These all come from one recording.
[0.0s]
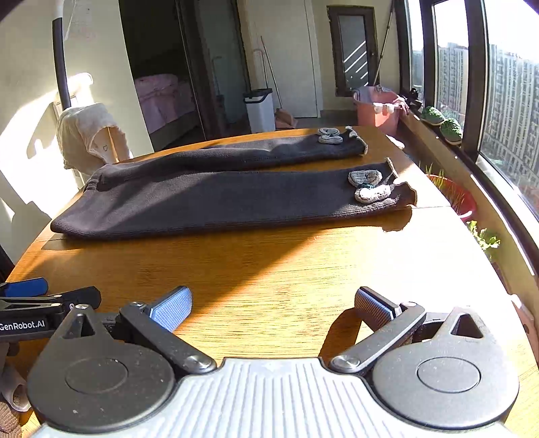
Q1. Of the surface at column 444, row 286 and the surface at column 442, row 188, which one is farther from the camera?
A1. surface at column 442, row 188

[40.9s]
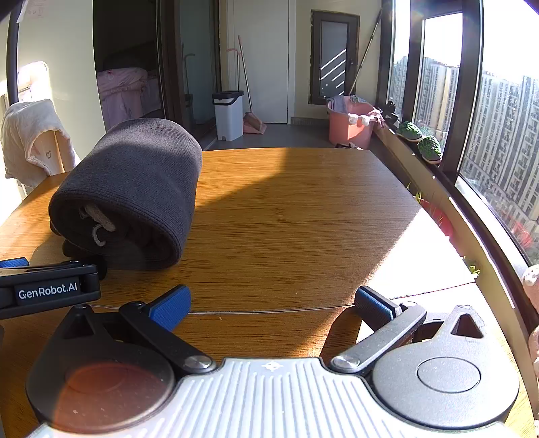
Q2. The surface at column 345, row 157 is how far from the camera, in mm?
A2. 338

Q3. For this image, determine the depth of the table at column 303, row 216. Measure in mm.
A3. 228

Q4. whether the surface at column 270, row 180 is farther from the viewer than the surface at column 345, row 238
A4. yep

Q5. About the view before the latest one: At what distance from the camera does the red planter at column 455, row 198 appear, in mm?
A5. 882

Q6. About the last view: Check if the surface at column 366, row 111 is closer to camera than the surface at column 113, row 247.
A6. nope

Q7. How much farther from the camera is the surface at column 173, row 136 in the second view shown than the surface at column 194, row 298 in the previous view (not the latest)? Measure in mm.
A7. 30

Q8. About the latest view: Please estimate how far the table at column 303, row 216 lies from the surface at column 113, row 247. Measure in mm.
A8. 163

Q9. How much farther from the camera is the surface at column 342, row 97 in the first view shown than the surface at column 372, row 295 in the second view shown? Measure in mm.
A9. 2127

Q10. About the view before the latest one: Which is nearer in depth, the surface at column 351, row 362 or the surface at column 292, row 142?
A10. surface at column 351, row 362

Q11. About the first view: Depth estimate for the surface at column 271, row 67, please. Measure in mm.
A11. 2089

